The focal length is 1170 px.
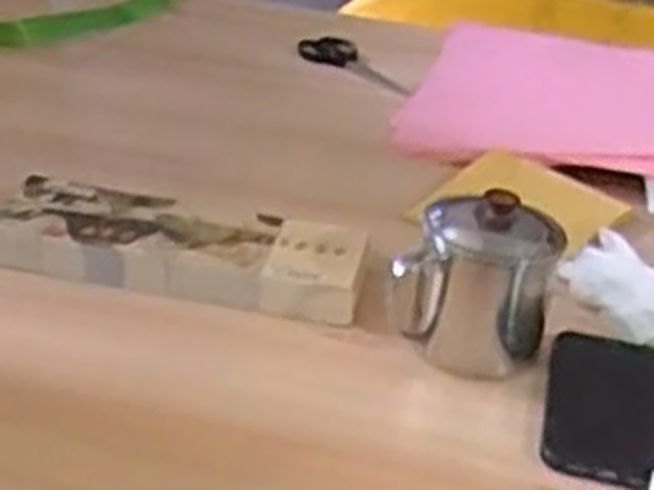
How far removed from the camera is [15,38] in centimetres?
127.1

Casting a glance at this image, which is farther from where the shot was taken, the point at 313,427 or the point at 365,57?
the point at 365,57

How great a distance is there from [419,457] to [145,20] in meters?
0.791

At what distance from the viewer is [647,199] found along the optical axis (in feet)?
3.266

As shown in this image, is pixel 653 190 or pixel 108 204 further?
pixel 653 190

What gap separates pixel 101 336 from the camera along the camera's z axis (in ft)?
2.476

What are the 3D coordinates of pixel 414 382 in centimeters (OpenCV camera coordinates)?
(5.6, 8.9, 75.5)

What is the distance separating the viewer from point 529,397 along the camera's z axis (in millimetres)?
747

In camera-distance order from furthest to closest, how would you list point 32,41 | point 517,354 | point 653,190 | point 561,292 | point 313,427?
1. point 32,41
2. point 653,190
3. point 561,292
4. point 517,354
5. point 313,427

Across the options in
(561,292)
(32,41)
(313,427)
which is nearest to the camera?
(313,427)

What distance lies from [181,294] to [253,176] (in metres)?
0.237

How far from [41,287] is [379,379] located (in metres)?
0.240

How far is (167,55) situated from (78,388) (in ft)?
1.954

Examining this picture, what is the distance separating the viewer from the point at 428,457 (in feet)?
2.238

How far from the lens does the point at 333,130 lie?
3.612 feet

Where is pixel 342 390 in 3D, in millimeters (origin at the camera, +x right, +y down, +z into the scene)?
(9, 91, 733)

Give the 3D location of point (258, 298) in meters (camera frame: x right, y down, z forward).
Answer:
(-0.046, 0.036, 0.792)

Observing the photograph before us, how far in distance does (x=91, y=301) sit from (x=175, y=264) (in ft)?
0.208

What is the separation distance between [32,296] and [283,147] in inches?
13.59

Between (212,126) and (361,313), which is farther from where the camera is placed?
(212,126)

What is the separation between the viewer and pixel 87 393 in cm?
69.5

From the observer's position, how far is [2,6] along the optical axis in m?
1.444

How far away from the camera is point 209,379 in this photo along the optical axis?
0.725 metres
